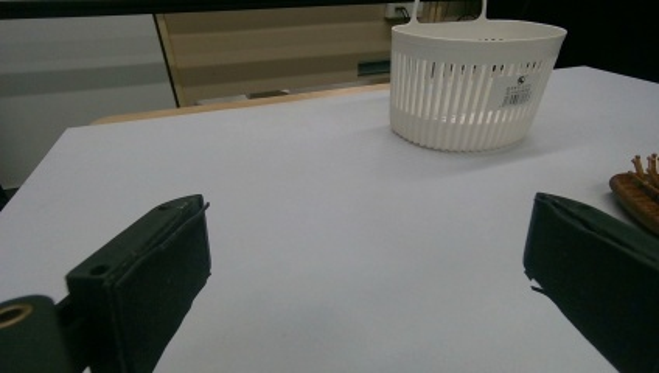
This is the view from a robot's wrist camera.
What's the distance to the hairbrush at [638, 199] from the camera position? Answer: About 8.9 inches.
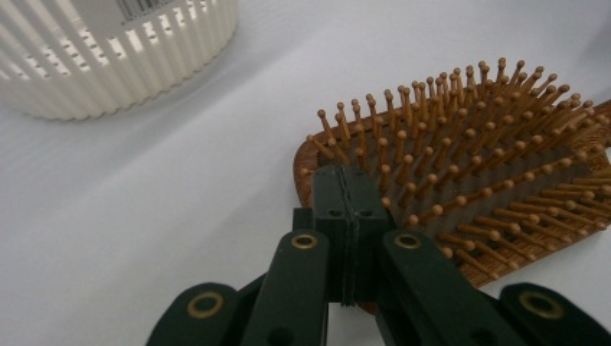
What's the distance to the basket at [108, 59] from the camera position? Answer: About 5.4 inches.
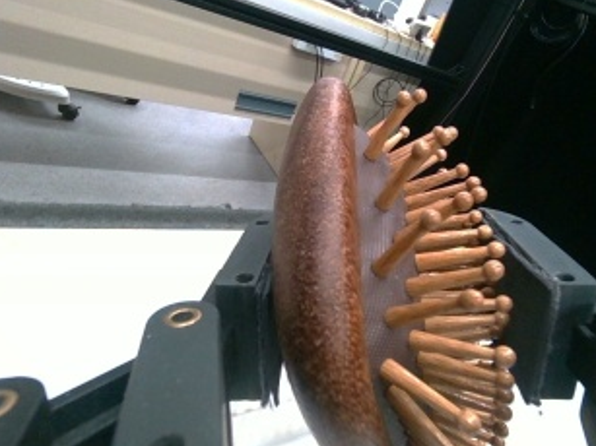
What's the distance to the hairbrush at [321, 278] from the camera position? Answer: About 2.7 inches.
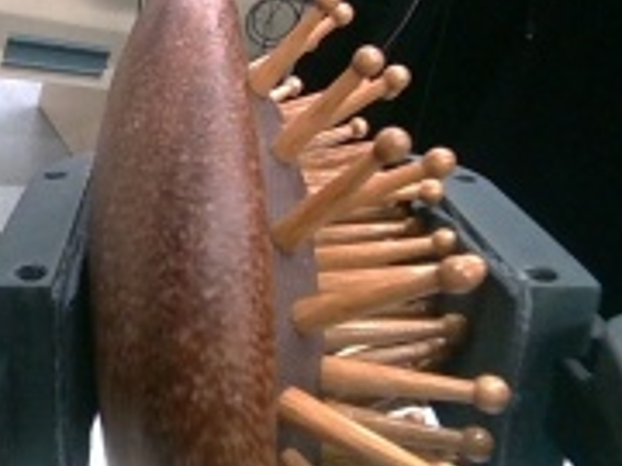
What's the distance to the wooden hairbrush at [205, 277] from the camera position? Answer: About 2.7 inches.
